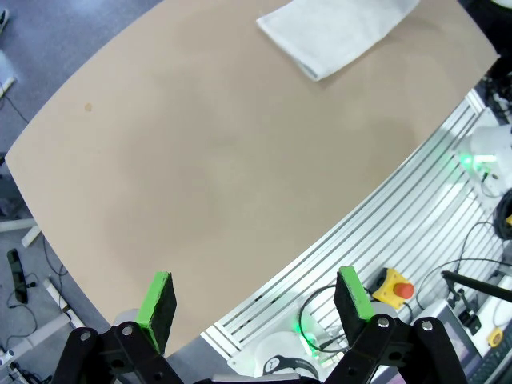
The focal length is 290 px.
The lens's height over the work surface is 52.4 cm.
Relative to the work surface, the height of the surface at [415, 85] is 0.0 cm.
